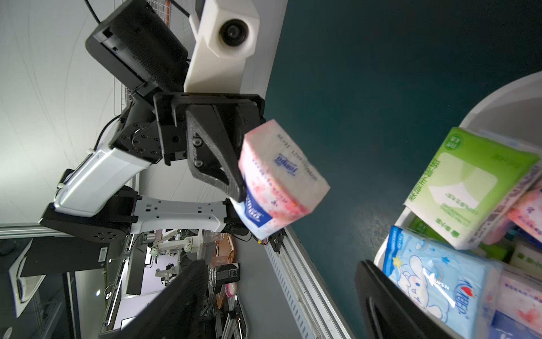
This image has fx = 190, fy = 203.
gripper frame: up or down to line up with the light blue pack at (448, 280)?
down
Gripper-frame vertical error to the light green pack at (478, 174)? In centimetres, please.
up 2.1
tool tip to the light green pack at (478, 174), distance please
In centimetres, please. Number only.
15.6
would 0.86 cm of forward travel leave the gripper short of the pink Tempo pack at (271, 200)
yes
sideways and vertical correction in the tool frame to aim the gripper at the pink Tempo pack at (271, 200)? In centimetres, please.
left 0.7, up 2.7
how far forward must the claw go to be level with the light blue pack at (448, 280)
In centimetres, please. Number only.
3.3
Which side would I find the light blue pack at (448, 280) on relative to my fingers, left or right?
right
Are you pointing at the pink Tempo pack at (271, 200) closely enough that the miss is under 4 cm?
yes
